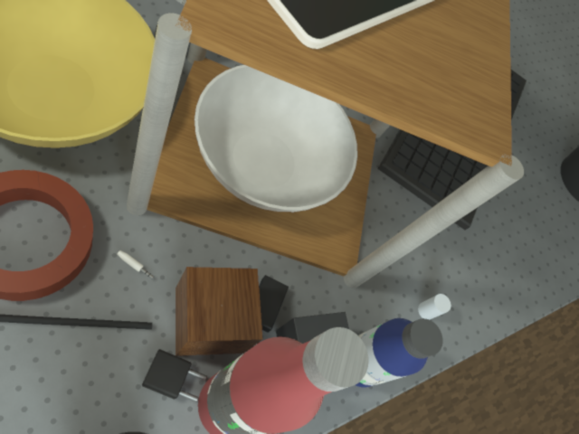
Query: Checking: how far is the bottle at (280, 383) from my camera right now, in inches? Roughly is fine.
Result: 12 inches
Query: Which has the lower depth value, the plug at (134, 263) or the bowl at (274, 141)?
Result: the plug
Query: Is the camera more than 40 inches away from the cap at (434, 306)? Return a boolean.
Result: false
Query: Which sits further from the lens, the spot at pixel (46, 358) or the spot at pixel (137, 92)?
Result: the spot at pixel (137, 92)
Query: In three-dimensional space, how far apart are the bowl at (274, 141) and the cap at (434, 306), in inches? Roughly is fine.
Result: 10 inches
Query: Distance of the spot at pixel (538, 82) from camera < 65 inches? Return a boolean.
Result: true
